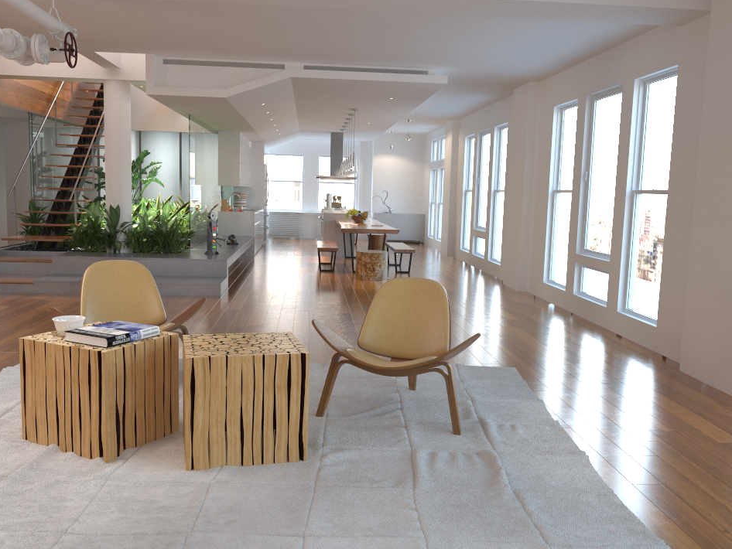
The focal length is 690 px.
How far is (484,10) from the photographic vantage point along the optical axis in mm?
5125

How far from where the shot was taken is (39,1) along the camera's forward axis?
5.57m

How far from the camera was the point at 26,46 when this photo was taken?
513 cm

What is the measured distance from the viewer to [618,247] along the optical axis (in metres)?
6.44

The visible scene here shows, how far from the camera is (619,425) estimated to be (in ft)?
12.6

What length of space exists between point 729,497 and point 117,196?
25.9 ft

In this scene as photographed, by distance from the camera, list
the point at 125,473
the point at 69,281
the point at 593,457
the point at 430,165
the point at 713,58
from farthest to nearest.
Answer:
the point at 430,165
the point at 69,281
the point at 713,58
the point at 593,457
the point at 125,473

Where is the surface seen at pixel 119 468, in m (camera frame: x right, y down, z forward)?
(-1.08, 0.85, 3.01)

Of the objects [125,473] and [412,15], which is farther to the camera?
[412,15]

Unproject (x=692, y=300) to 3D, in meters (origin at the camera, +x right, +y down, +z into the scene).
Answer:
(2.36, 0.19, 4.97)

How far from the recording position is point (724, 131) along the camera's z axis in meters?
4.62

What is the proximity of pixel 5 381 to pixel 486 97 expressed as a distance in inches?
314

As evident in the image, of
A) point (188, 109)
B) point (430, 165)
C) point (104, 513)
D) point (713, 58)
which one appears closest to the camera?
point (104, 513)

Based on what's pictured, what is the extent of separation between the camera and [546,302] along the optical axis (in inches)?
323

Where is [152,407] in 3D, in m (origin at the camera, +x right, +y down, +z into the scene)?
(-1.04, 0.65, 3.35)

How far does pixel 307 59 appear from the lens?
302 inches

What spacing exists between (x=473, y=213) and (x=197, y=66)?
592cm

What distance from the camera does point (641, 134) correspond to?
6.24m

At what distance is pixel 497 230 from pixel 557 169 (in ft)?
8.55

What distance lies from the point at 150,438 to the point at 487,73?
6348 mm

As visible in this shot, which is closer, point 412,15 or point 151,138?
point 412,15

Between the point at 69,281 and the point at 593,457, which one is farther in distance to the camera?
the point at 69,281

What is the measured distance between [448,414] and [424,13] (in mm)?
3357
